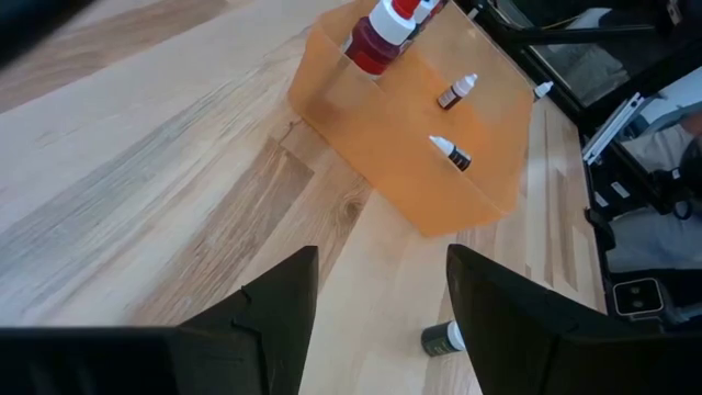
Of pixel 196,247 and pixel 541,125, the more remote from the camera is pixel 541,125.
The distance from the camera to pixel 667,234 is 794 mm.
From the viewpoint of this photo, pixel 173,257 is 174 mm away.
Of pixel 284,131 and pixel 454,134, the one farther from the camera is pixel 454,134.
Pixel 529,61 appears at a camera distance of 673 mm.
